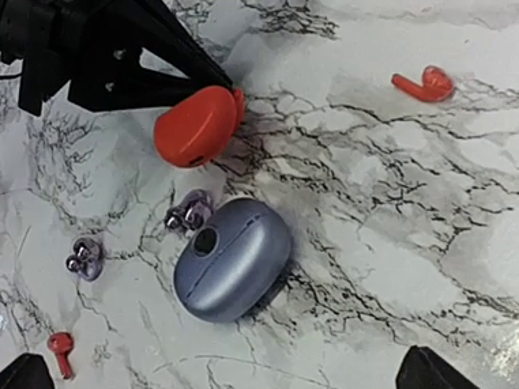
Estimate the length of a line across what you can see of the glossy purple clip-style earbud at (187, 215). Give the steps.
Real span ≈ 2.8 cm
Edges: (171, 229), (210, 196)
Span in the image = √((210 − 171)² + (229 − 196)²) = 51 px
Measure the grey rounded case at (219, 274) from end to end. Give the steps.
Real span ≈ 6.0 cm
Edges: (188, 309), (276, 214)
Span in the image = √((276 − 188)² + (309 − 214)²) = 129 px
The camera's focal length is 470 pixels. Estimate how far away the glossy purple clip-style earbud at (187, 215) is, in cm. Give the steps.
Distance = focal length × real span / span in the image = 470 × 2.8 / 51 = 25.8 cm
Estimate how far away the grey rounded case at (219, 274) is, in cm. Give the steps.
Distance = focal length × real span / span in the image = 470 × 6.0 / 129 = 21.9 cm
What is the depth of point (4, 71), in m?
0.595
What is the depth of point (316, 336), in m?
0.193
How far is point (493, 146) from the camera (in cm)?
18.2
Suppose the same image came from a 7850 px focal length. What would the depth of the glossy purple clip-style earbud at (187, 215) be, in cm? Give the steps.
Distance = focal length × real span / span in the image = 7850 × 2.8 / 51 = 431.0 cm
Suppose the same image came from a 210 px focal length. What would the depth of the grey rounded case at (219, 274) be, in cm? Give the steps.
Distance = focal length × real span / span in the image = 210 × 6.0 / 129 = 9.8 cm
